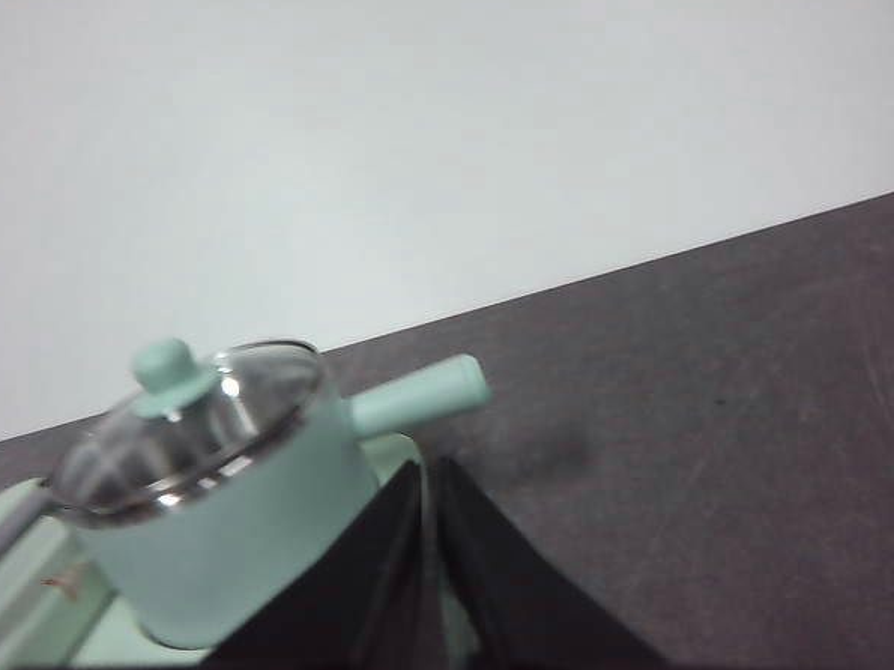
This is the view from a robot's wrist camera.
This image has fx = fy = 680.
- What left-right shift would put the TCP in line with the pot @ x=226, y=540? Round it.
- Should be 9 cm left.
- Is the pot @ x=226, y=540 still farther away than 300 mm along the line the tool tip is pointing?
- No
